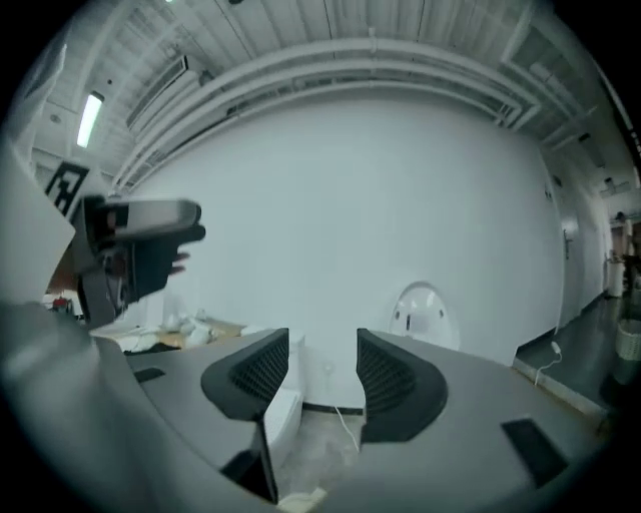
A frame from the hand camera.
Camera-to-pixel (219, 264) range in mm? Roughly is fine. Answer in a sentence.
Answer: The z-distance from the camera to pixel (219, 264) is 1037 mm.
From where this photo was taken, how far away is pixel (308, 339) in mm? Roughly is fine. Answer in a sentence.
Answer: The range from the camera to pixel (308, 339) is 870 mm.
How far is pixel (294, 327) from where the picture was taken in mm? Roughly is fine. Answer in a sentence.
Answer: Relative to the camera, pixel (294, 327) sits at a depth of 892 mm.
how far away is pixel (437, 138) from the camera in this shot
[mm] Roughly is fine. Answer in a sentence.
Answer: In camera coordinates, pixel (437, 138) has a depth of 824 mm.
